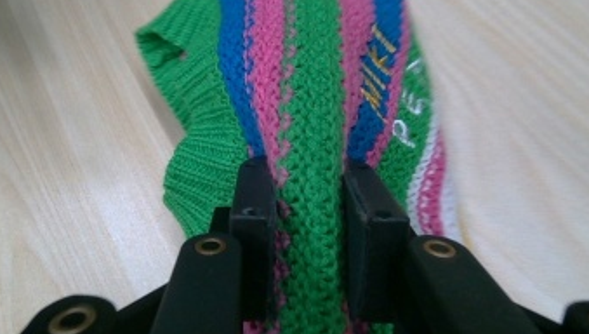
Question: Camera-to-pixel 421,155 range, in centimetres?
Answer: 12.5 cm

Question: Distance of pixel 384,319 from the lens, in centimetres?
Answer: 7.7 cm

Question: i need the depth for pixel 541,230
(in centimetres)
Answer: 13.7 cm

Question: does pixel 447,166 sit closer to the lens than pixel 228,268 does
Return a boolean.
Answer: False

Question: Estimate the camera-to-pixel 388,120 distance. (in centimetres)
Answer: 12.2 cm

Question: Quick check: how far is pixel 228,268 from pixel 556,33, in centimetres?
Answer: 17.1 cm

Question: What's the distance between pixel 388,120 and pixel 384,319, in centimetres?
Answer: 6.5 cm

